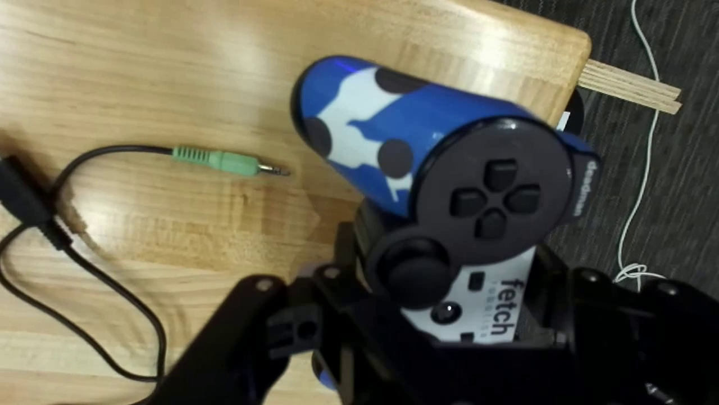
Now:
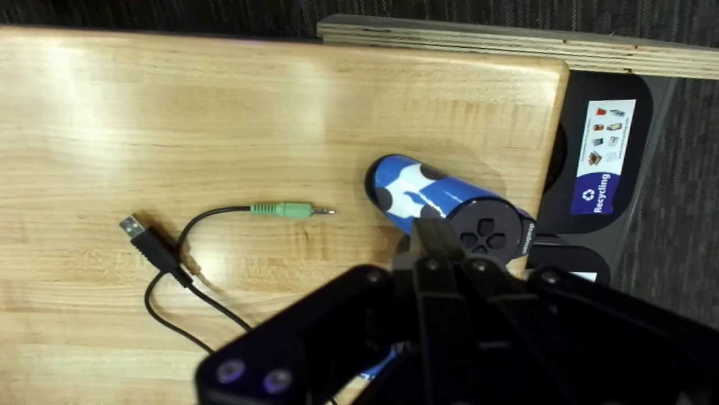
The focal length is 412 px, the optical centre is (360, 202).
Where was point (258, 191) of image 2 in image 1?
[185, 130]
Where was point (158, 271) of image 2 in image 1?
[18, 223]
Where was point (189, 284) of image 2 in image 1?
[65, 246]
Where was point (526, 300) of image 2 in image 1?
on the gripper
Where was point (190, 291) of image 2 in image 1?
[67, 256]
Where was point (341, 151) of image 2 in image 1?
hidden
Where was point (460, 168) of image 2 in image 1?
hidden
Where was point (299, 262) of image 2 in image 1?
[229, 232]
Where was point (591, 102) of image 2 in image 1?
hidden
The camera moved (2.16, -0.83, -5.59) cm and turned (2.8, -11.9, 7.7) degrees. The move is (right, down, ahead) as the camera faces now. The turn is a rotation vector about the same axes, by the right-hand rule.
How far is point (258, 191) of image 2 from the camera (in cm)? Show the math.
In image 1: (185, 130)
Lens distortion: small
Corrected for the turn = (185, 130) rotated by (-2.8, 11.9, -7.7) degrees = (274, 171)
Parallax in y = 171 - 191 = -20 px
Pixels from centre = 171 - 202 = -31 px
Depth = (focal length * move down - pixels from centre * move ahead) / parallax = (412 * (-0.83) - (-31) * (-5.59)) / (-20) = (-341.96 - 173.29) / (-20) = -515.25 / (-20) = 25.8 cm
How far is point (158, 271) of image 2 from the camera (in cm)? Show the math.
In image 1: (18, 223)
Lens distortion: small
Corrected for the turn = (18, 223) rotated by (-2.8, 11.9, -7.7) degrees = (147, 274)
Parallax in x = 147 - 158 = -11 px
Pixels from centre = 147 - 360 = -213 px
Depth = (focal length * move right - pixels from centre * move ahead) / parallax = (412 * 2.16 - (-213) * (-5.59)) / (-11) = (889.92 - 1190.67) / (-11) = -300.75 / (-11) = 27.3 cm
